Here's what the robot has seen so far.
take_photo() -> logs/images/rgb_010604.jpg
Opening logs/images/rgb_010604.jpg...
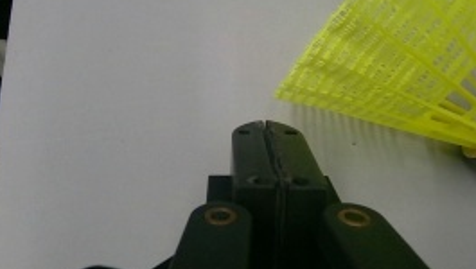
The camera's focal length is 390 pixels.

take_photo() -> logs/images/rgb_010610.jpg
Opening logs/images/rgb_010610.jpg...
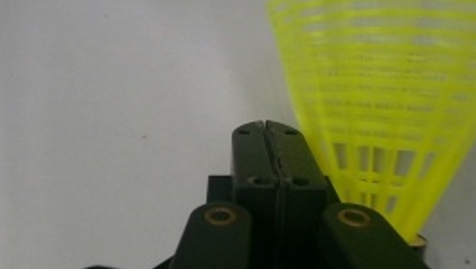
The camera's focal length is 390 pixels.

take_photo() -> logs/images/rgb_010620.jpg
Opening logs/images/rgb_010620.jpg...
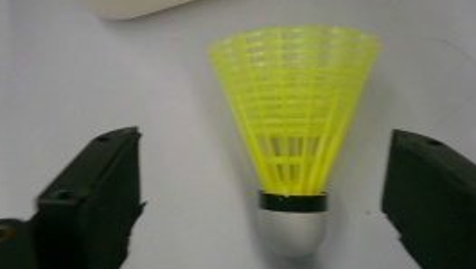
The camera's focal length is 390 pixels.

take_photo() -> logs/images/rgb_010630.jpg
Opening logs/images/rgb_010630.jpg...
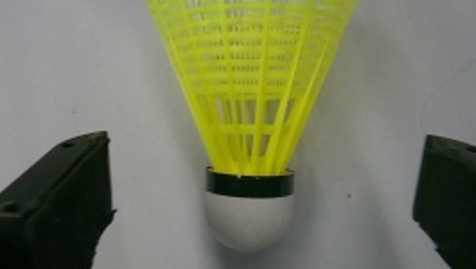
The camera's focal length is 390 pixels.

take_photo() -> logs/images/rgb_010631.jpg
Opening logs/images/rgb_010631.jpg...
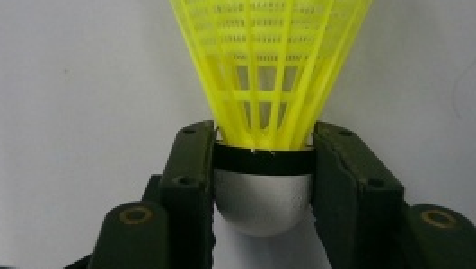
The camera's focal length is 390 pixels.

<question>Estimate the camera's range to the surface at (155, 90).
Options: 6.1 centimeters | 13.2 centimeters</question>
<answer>13.2 centimeters</answer>
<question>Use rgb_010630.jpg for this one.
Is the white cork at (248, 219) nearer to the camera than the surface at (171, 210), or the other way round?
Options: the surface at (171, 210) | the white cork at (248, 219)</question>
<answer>the white cork at (248, 219)</answer>
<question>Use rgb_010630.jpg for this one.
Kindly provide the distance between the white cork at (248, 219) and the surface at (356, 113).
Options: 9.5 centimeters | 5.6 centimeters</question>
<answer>5.6 centimeters</answer>
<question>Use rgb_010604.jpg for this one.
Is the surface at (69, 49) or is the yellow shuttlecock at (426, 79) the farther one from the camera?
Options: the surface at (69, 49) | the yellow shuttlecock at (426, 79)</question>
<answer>the surface at (69, 49)</answer>
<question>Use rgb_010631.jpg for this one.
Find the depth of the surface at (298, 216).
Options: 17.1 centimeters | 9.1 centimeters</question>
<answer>9.1 centimeters</answer>
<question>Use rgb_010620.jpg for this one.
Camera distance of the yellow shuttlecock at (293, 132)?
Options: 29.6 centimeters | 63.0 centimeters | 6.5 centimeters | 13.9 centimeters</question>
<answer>13.9 centimeters</answer>
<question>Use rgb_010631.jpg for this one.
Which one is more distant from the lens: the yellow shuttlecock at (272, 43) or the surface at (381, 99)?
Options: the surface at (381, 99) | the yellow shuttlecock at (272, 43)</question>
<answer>the surface at (381, 99)</answer>
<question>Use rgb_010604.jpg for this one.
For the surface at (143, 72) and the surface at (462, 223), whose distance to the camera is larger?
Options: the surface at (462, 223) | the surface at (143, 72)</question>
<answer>the surface at (143, 72)</answer>
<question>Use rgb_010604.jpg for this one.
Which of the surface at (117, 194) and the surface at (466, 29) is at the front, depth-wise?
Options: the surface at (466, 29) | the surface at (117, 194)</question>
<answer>the surface at (466, 29)</answer>
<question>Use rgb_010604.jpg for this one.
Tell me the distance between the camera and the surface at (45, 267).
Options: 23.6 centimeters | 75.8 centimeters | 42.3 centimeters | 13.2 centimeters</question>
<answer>13.2 centimeters</answer>
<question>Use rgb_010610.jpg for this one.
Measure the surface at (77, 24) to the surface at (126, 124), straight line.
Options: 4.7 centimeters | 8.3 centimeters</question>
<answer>4.7 centimeters</answer>
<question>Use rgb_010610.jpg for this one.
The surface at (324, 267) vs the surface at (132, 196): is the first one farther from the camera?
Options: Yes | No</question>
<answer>No</answer>
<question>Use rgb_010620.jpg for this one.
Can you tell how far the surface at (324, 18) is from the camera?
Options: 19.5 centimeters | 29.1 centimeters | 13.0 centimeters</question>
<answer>19.5 centimeters</answer>
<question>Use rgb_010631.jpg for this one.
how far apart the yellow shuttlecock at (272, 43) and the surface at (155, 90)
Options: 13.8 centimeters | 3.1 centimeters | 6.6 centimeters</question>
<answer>6.6 centimeters</answer>
